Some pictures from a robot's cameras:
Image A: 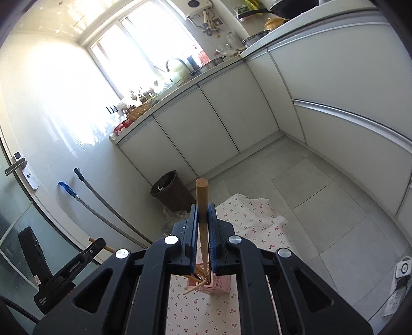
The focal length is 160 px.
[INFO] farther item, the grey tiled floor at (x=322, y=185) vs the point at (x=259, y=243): The grey tiled floor at (x=322, y=185).
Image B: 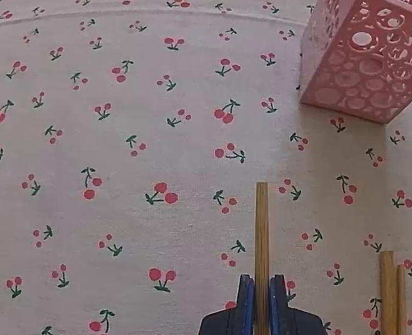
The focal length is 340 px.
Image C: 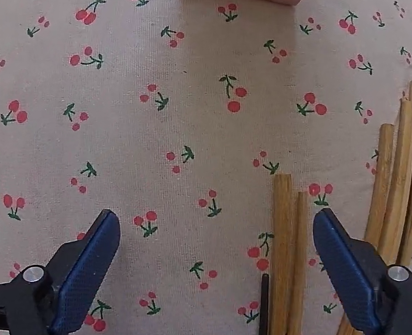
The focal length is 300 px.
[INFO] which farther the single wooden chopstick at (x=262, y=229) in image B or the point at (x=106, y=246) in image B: The point at (x=106, y=246) in image B.
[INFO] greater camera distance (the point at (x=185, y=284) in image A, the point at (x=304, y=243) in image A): The point at (x=304, y=243) in image A.
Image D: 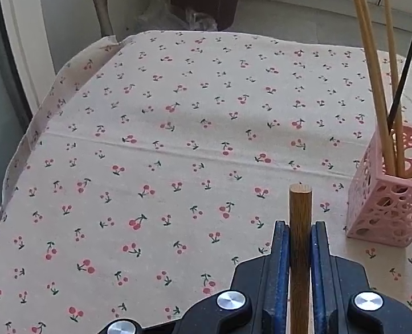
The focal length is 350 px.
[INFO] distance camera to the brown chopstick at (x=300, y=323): 4.6 inches.
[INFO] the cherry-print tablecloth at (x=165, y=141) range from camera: 15.5 inches.
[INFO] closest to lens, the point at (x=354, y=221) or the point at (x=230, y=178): The point at (x=354, y=221).
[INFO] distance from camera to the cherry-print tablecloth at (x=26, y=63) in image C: 5.0 inches.
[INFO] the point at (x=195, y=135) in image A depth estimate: 46.8 inches.
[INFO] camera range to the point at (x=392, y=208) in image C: 5.7 inches.
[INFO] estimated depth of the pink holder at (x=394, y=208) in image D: 10.5 inches.
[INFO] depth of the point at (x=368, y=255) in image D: 12.1 inches.
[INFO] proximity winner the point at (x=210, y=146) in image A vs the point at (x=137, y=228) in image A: The point at (x=137, y=228) in image A.
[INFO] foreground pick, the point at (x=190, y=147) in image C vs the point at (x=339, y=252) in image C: The point at (x=339, y=252) in image C.
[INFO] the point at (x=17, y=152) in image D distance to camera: 15.0 inches.
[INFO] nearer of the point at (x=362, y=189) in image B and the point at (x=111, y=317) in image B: The point at (x=111, y=317) in image B.
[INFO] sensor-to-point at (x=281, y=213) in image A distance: 29.0 inches.
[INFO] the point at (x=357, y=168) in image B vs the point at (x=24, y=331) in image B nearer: The point at (x=24, y=331) in image B.
